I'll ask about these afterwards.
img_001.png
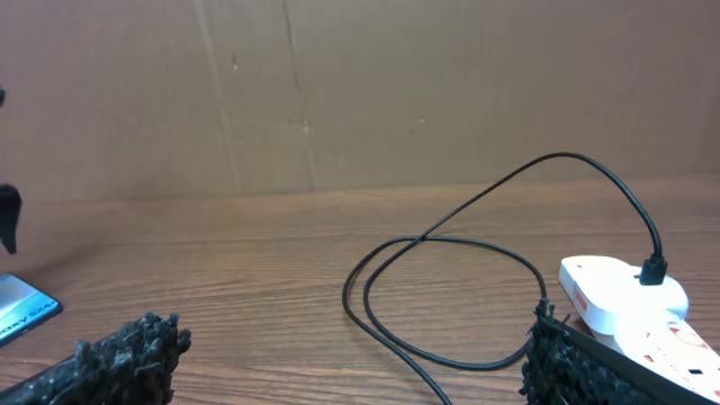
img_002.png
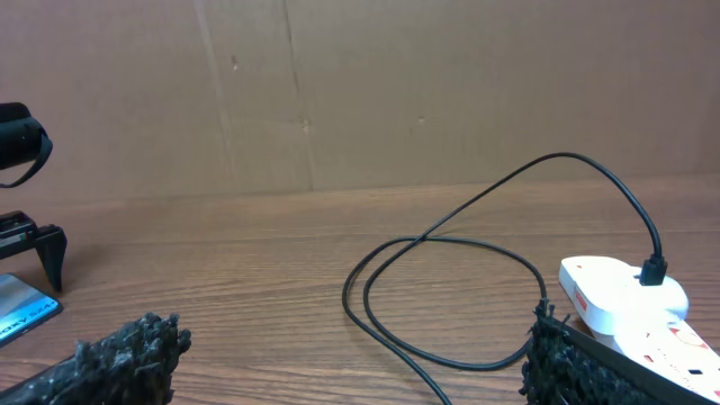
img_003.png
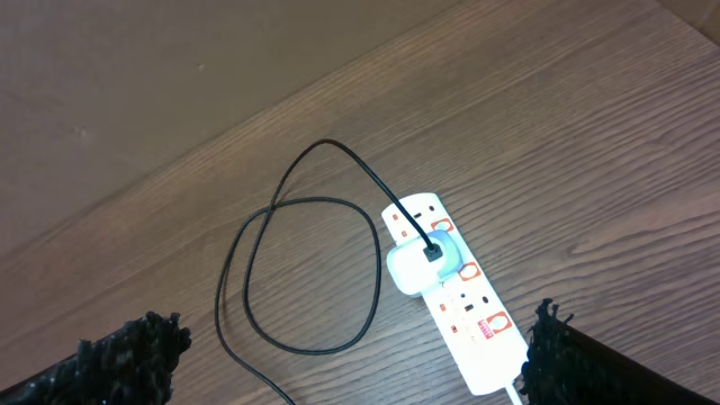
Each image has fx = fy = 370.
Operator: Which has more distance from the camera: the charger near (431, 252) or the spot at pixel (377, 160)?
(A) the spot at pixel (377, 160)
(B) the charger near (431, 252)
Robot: (A) the spot at pixel (377, 160)
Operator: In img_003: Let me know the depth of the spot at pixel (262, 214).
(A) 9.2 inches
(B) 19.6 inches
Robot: (B) 19.6 inches
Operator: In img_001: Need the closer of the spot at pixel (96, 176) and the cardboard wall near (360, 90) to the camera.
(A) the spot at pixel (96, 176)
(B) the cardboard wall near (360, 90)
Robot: (B) the cardboard wall near (360, 90)
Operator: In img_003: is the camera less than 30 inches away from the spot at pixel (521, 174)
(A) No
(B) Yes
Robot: (B) Yes
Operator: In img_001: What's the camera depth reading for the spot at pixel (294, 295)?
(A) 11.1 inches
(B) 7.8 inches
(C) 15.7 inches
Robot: (C) 15.7 inches
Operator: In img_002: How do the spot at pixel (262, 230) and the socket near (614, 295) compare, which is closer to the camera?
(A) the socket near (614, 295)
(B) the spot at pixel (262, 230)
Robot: (A) the socket near (614, 295)
